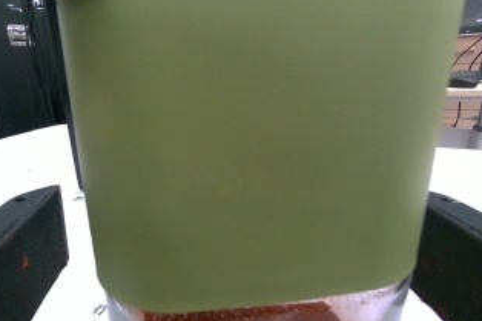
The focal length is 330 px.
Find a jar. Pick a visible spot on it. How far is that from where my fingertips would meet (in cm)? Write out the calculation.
Where the fingertips would meet: at (219, 203), depth ≈ 11.2 cm
Jar: at (252, 148), depth ≈ 4.4 cm
Forward = object depth − fingertip depth = 4.4 − 11.2 = -6.8 cm
Right of the fingertips ≈ -0.1 cm
Down from the fingertips ≈ -1.2 cm
Straight-line distance = √(forward² + right² + down²) = √((-6.8)² + (-0.1)² + (-1.2)²) = 6.9 cm
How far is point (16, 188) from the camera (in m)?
0.318
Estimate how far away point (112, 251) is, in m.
0.052
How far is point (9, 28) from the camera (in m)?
1.745
